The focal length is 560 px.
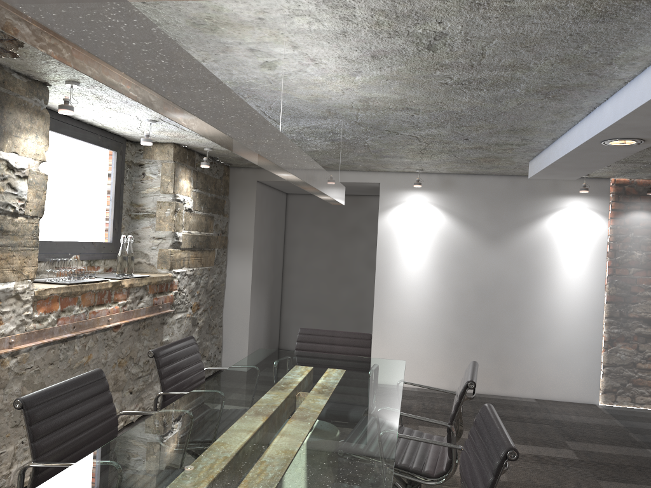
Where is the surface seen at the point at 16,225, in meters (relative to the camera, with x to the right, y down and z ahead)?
(-1.55, -0.09, 2.82)

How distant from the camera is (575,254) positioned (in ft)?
17.7

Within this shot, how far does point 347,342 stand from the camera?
3536 mm

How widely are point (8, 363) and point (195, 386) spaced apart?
92 centimetres

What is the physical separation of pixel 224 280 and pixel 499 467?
4560 mm

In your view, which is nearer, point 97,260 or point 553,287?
point 97,260

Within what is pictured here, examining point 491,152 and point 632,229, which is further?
point 632,229

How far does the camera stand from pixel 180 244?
477 cm

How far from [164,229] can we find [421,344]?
8.95ft

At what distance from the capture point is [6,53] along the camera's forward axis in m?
2.53

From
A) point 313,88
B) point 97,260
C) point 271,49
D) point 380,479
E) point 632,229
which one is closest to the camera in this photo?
point 380,479

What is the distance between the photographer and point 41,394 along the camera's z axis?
189 centimetres

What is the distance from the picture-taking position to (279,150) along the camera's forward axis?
1.83m

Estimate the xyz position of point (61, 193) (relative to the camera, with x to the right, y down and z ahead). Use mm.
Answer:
(-1772, -340, 3792)

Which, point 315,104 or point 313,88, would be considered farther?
point 315,104

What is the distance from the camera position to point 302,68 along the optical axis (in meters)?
2.48

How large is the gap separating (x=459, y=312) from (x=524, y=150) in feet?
6.47

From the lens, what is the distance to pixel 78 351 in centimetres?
338

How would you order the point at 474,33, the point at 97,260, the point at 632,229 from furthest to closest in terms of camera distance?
1. the point at 632,229
2. the point at 97,260
3. the point at 474,33

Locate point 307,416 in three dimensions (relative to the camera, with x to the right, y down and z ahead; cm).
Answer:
(-7, 67, 219)

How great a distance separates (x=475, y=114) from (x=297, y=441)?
209 centimetres

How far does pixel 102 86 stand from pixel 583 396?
193 inches

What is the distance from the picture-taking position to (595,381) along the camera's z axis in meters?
5.35
